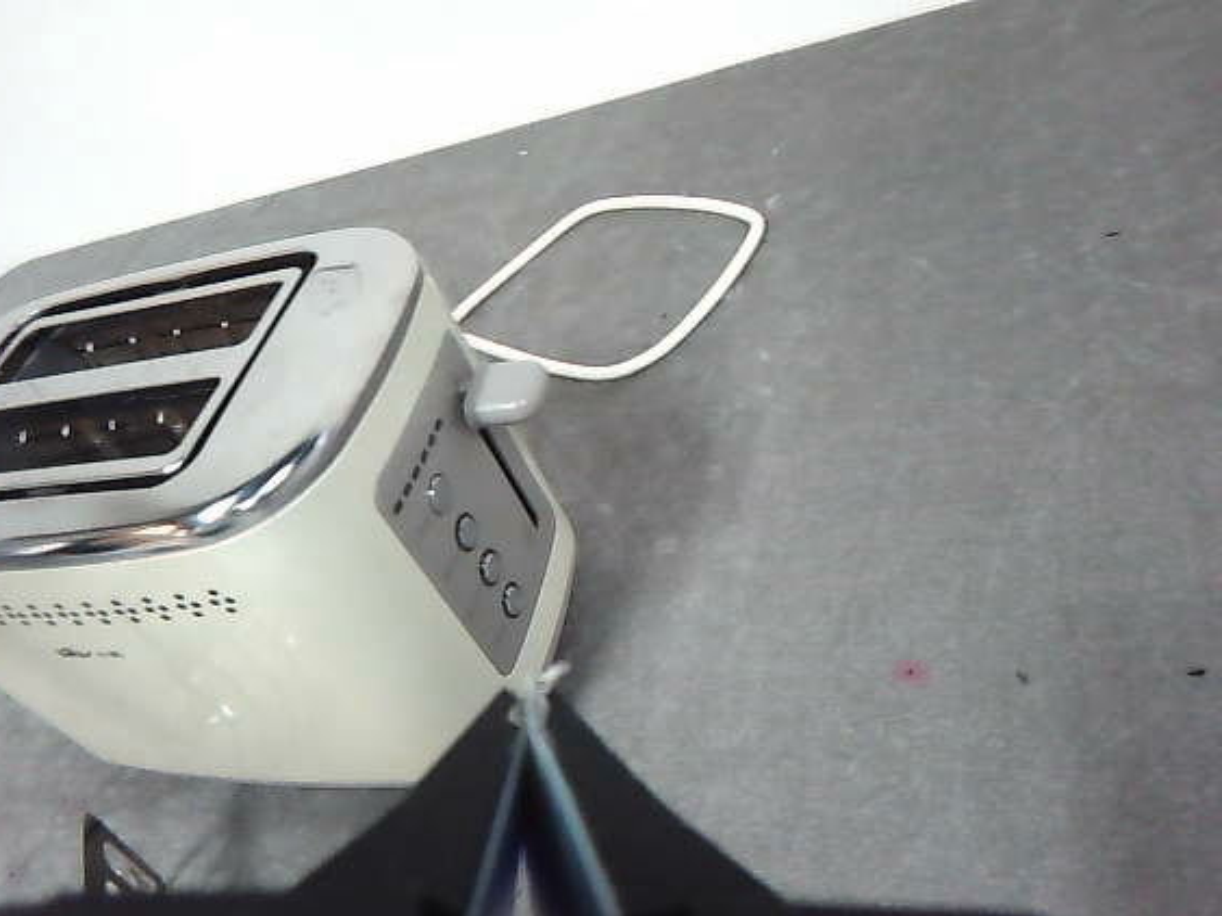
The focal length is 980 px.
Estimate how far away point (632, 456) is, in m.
0.498
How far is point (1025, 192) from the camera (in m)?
0.516
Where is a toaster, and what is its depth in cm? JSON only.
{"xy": [220, 504], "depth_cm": 28.1}
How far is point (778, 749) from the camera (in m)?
0.365
